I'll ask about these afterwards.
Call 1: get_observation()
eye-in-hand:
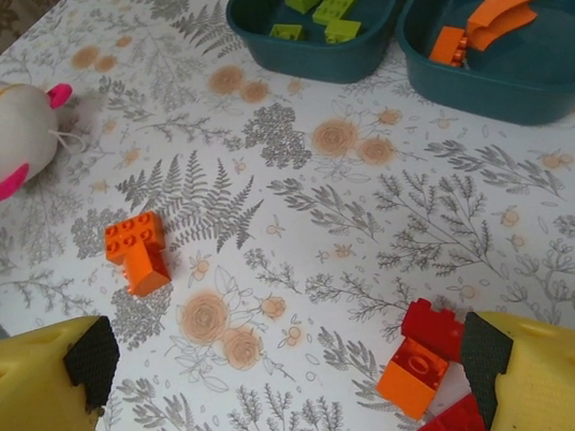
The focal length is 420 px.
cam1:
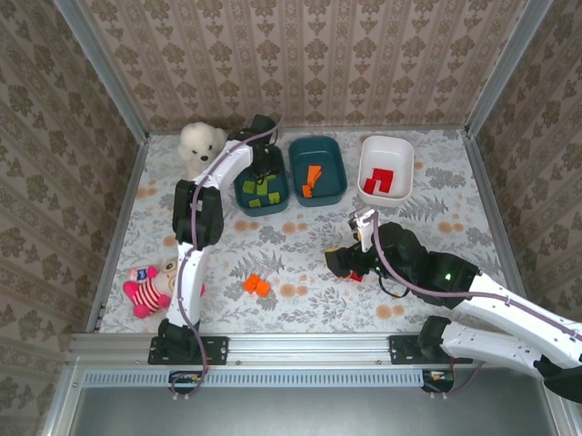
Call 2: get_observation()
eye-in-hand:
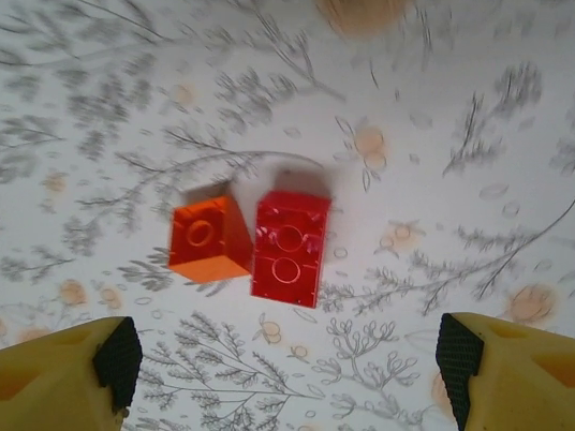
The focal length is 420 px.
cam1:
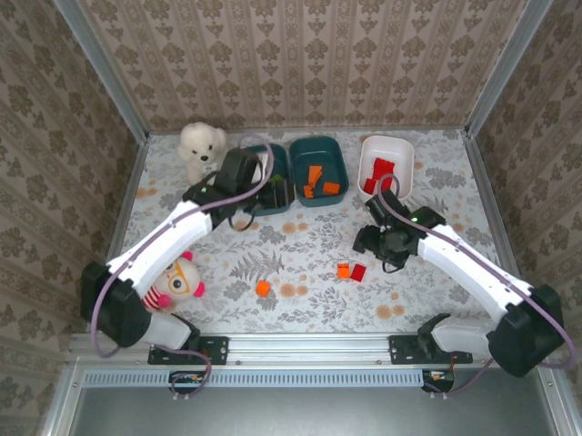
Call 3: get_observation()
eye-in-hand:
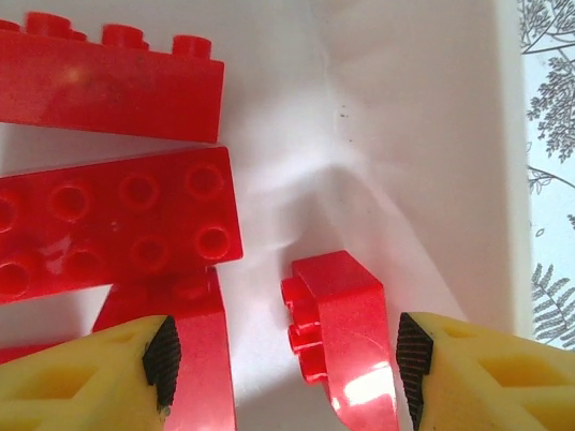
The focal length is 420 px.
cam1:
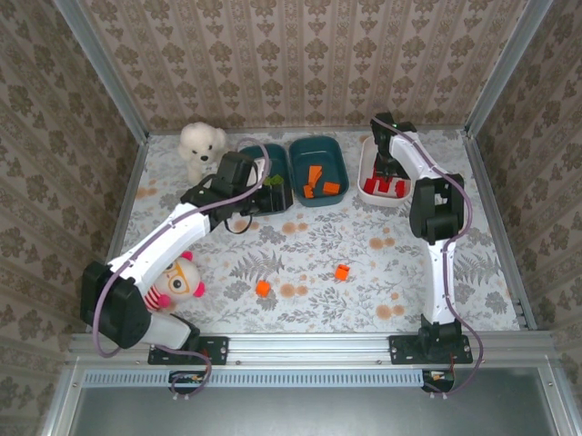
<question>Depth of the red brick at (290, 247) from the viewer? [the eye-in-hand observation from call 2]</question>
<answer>Looking through the camera, the red brick at (290, 247) is about 18.7 cm away.</answer>
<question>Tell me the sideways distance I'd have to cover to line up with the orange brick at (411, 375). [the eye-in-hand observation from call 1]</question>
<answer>The left/right displacement of the orange brick at (411, 375) relative to the tool tip is 7.8 cm to the right.</answer>
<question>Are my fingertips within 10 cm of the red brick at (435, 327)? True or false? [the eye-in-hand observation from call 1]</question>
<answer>False</answer>
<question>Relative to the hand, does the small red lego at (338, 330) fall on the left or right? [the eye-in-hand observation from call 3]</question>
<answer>Aligning the TCP with the small red lego at (338, 330) requires a shift to the right.</answer>
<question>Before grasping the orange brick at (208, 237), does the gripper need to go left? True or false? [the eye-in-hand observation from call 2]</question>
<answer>True</answer>
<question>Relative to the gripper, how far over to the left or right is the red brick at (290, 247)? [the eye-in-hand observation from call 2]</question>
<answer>The left/right displacement of the red brick at (290, 247) relative to the tool tip is 0.2 cm to the right.</answer>
